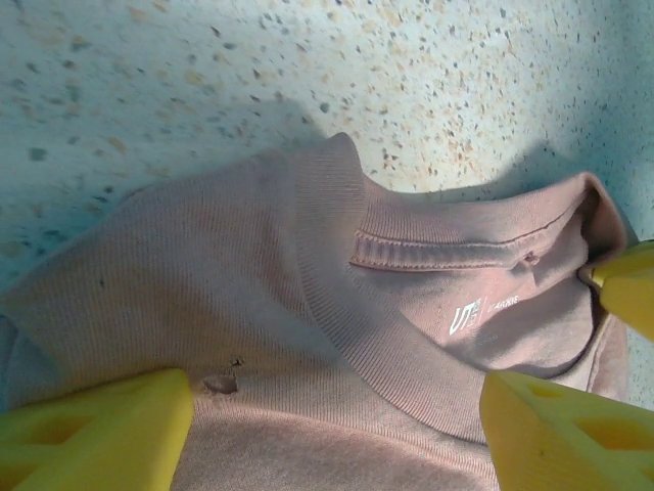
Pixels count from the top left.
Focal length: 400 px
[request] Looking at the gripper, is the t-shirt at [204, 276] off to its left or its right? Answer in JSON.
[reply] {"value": "left"}
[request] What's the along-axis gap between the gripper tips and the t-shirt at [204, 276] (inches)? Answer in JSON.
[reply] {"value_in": 0.2}
